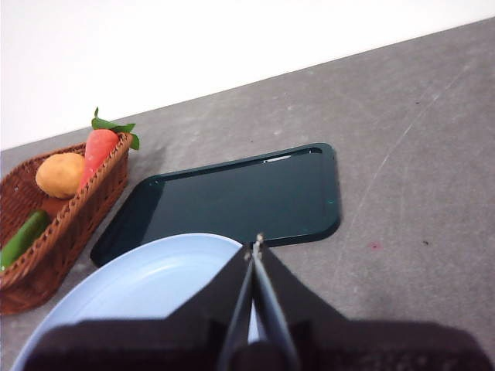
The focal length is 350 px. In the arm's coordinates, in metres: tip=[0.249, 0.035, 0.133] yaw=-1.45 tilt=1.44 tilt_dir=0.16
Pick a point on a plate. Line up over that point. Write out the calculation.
Plate: pixel (153, 278)
Spot straight below the gripper: below the picture
Gap right in the picture ≈ -0.125 m
Gap up in the picture ≈ 0.133 m
Picture right, in the arm's axes = (cos(yaw), sin(yaw)) = (cos(-1.45), sin(-1.45)) = (0.121, -0.993)
Picture up, in the arm's axes = (-sin(yaw), cos(yaw)) = (0.993, 0.121)
Move = gap right × picture right + gap up × picture up = -0.125 × (0.121, -0.993) + 0.133 × (0.993, 0.121) = (0.117, 0.140) m
Goal = tip + move = (0.249, 0.035) + (0.117, 0.140) = (0.366, 0.175) m
Length of the move = √(0.117² + 0.140²) = 0.182 m
Lined up already (within 0.02 m)? 0.182 ≥ 0.02, so no
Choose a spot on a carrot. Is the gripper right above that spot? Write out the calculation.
Carrot: pixel (102, 141)
Spot straight below the gripper: below the picture
Gap right in the picture ≈ -0.213 m
Gap up in the picture ≈ 0.326 m
Picture right, in the arm's axes = (cos(yaw), sin(yaw)) = (cos(-1.45), sin(-1.45)) = (0.121, -0.993)
Picture up, in the arm's axes = (-sin(yaw), cos(yaw)) = (0.993, 0.121)
Move = gap right × picture right + gap up × picture up = -0.213 × (0.121, -0.993) + 0.326 × (0.993, 0.121) = (0.298, 0.251) m
Goal = tip + move = (0.249, 0.035) + (0.298, 0.251) = (0.547, 0.286) m
Length of the move = √(0.298² + 0.251²) = 0.390 m
Lined up (within 0.02 m)? 0.390 ≥ 0.02, so no
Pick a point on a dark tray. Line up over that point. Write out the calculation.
Dark tray: pixel (281, 195)
Spot straight below the gripper: below the picture
Gap right in the picture ≈ 0.003 m
Gap up in the picture ≈ 0.208 m
Picture right, in the arm's axes = (cos(yaw), sin(yaw)) = (cos(-1.45), sin(-1.45)) = (0.121, -0.993)
Picture up, in the arm's axes = (-sin(yaw), cos(yaw)) = (0.993, 0.121)
Move = gap right × picture right + gap up × picture up = 0.003 × (0.121, -0.993) + 0.208 × (0.993, 0.121) = (0.207, 0.022) m
Goal = tip + move = (0.249, 0.035) + (0.207, 0.022) = (0.456, 0.057) m
Length of the move = √(0.207² + 0.022²) = 0.208 m
Lined up already (within 0.02 m)? 0.208 ≥ 0.02, so no
